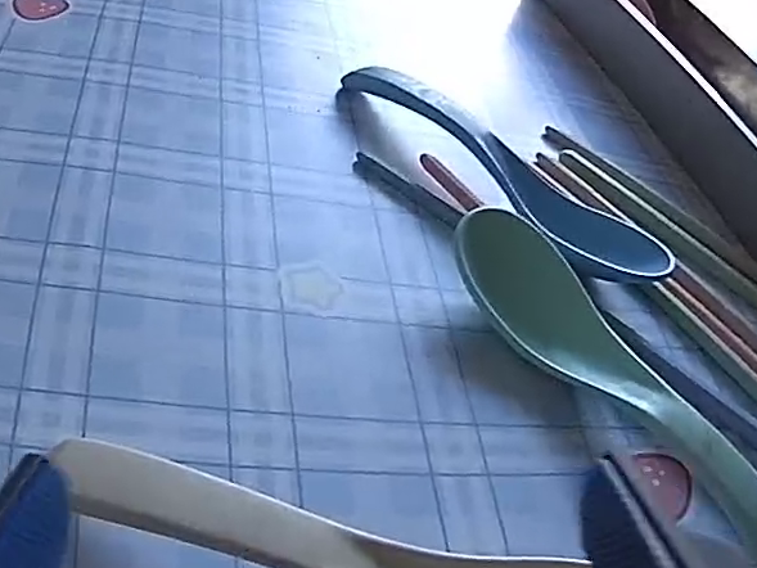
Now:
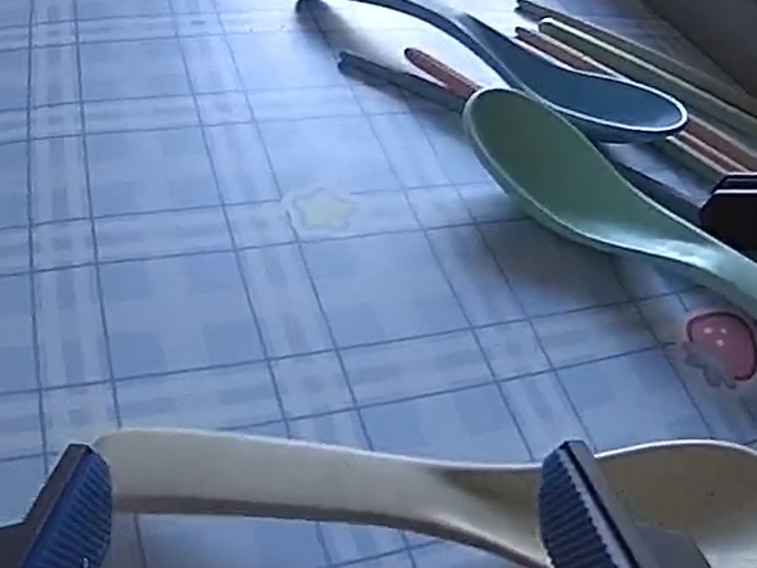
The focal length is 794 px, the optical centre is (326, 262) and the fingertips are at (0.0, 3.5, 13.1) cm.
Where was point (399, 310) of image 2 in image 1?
[359, 392]
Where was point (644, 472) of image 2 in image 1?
out of view
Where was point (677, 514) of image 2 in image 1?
out of view
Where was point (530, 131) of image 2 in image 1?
[517, 254]
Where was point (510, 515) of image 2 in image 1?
out of view
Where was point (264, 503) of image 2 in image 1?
[192, 530]
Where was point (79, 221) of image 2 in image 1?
[91, 249]
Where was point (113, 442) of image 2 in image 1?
[73, 448]
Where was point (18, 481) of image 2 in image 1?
out of view
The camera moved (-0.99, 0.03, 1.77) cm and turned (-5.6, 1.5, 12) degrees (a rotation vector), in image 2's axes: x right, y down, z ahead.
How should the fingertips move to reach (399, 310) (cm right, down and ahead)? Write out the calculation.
In image 1: (359, 392)
Lens distortion: small
Corrected for the turn = (359, 392) rotated by (5.6, -1.5, -12) degrees = (356, 306)
Parallax in x = 356 - 399 = -43 px
Pixels from centre = 356 - 326 = 30 px
Depth = (focal length * move right - pixels from centre * move ahead) / parallax = (794 * (-0.99) - 30 * 1.77) / (-43) = (-786.06 - 53.1) / (-43) = -839.16 / (-43) = 19.5 cm
Right of the camera = (x - centre x) * depth / focal length = (399 - 326) * 19.5 / 794 = 1.8 cm
Down from the camera = (y - centre y) * depth / focal length = (310 - 262) * 19.5 / 794 = 1.2 cm
Offset = (right, down, depth) - fingertips = (1.8, 1.2, 19.5) - (0.0, 3.5, 13.1) = (1.8, -2.3, 6.4) cm
Between the fingers? no
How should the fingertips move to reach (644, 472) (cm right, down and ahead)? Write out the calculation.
In image 1: out of view, so can't triangulate
Depth ~ 15.3 cm
Right of the camera ~ 6.7 cm
Down from the camera ~ 4.4 cm
Offset = (right, down, depth) - fingertips = (6.7, 4.4, 15.3) - (0.0, 3.5, 13.1) = (6.7, 0.9, 2.2) cm
Between the fingers? no
